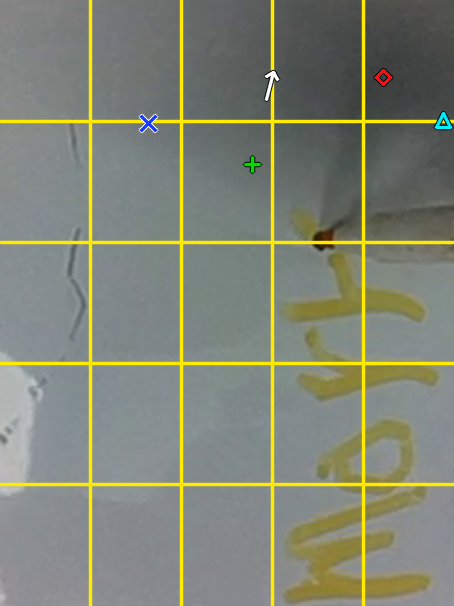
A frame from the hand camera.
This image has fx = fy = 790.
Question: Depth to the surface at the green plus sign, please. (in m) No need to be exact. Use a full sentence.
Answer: From the look of it, the surface at the green plus sign is 0.13 metres from the camera.

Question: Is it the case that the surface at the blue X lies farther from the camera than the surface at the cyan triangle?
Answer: No.

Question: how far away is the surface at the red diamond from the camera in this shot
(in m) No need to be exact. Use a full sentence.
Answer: The surface at the red diamond is at a depth of 0.14 metres.

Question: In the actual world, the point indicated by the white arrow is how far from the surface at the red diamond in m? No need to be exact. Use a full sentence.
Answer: The surface at the red diamond lies at a distance from the point indicated by the white arrow of about 0.02 metres.

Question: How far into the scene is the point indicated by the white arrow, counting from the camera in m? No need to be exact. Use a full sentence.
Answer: The picture puts the point indicated by the white arrow at a depth of 0.13 metres.

